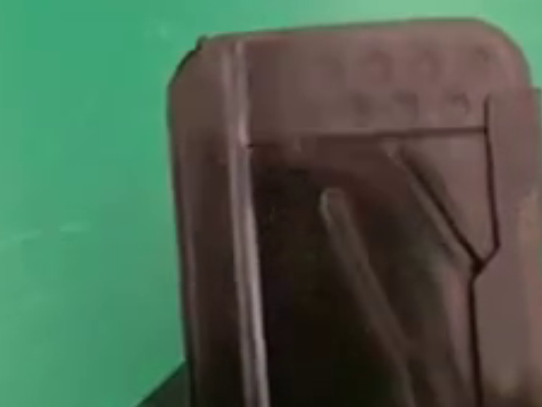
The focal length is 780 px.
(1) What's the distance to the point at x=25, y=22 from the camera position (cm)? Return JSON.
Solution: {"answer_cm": 16}
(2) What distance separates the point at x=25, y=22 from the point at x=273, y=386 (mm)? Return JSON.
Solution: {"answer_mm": 113}
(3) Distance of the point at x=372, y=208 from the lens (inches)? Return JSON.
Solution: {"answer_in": 3}
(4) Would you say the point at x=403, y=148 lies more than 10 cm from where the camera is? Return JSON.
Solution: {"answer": false}
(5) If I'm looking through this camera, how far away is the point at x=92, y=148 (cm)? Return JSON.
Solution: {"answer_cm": 15}
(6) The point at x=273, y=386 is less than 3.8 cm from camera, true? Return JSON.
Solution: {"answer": false}
